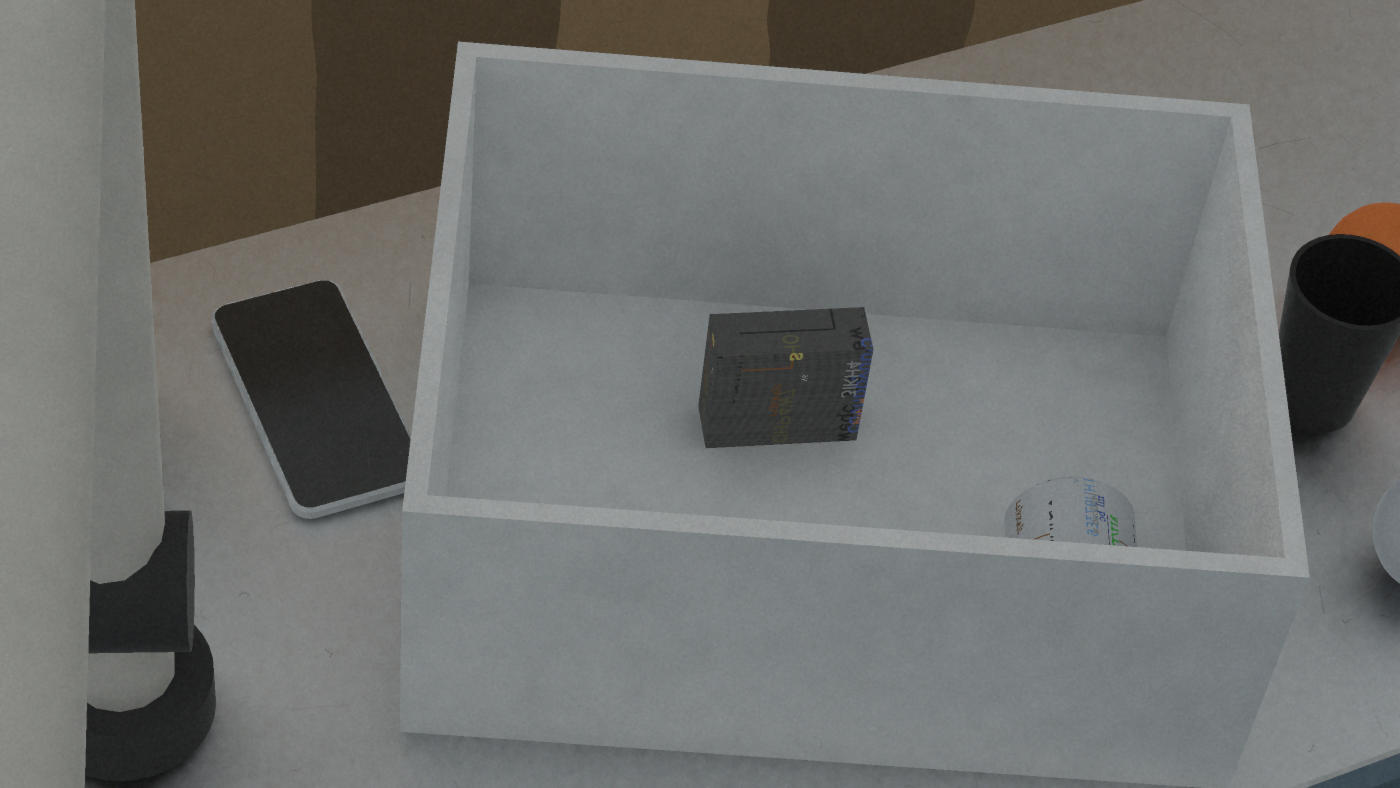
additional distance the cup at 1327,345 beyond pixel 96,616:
0.22 m
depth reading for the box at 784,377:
1.54 m
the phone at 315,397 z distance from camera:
1.57 m
